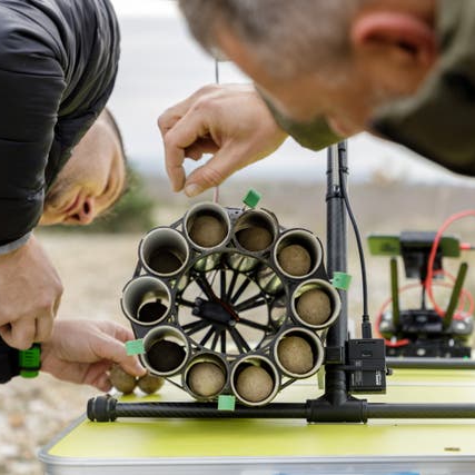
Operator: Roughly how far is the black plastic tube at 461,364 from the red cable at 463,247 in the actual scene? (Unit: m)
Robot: 0.21
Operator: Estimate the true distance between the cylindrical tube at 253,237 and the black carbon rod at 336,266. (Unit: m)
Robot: 0.11
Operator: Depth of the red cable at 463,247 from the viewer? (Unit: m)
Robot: 1.88
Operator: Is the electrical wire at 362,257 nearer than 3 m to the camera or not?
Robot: Yep.
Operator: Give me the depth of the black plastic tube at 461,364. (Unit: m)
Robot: 1.75
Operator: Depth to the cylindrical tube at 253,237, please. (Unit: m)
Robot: 1.45
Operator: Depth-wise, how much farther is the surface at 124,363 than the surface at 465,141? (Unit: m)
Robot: 0.62
